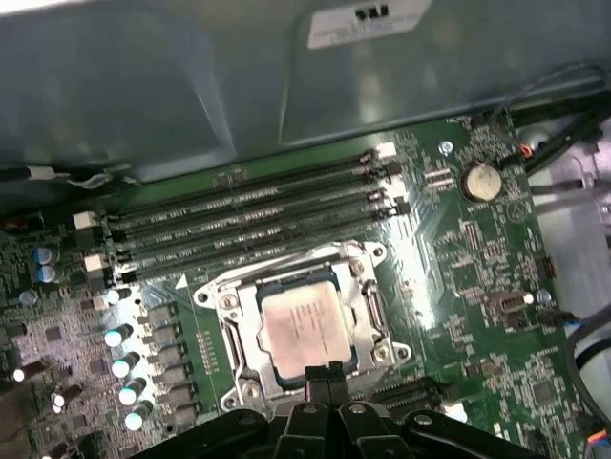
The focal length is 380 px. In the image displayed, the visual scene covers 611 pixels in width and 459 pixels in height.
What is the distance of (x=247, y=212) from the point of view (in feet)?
0.64

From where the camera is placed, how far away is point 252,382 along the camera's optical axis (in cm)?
19.0

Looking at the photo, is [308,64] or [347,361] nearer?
[308,64]

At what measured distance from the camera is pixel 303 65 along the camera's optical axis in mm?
108

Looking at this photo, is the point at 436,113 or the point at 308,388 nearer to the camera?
the point at 308,388

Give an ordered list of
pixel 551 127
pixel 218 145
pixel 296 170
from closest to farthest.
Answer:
pixel 218 145 → pixel 296 170 → pixel 551 127

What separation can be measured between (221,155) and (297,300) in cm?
8.1

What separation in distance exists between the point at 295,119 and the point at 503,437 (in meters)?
0.20

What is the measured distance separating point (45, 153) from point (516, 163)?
0.735ft

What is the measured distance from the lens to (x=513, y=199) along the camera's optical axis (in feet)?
0.70

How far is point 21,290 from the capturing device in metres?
0.18

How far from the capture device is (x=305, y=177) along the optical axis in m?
0.20

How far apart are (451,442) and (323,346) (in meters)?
0.10

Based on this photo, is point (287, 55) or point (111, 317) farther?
point (111, 317)

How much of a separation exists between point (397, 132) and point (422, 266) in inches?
2.92

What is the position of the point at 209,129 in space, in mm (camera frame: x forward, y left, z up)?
(148, 37, 41)

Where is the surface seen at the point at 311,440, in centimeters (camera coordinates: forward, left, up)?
(8.9, -0.2, -4.9)

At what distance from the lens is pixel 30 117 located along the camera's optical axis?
102mm

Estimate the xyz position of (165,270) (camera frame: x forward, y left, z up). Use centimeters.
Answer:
(19.1, 7.0, -1.8)

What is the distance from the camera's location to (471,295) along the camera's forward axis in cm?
20.9

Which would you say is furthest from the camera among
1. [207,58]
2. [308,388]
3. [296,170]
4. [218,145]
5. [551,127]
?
[551,127]

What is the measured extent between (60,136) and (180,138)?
43mm

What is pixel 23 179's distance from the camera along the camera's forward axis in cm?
14.1
